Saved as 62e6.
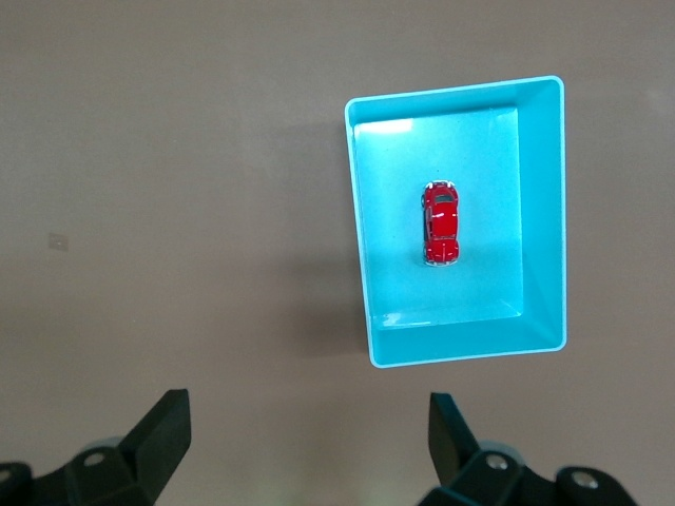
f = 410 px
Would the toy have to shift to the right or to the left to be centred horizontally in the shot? left
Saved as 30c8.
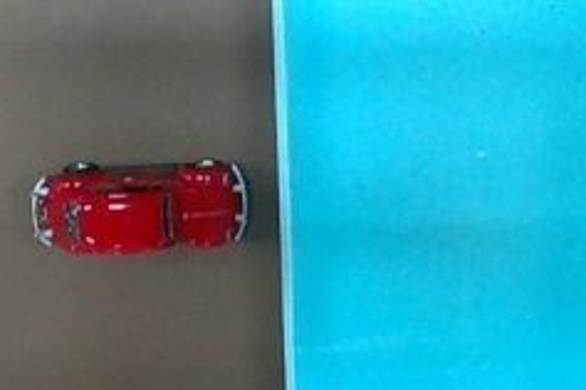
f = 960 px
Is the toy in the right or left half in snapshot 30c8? left
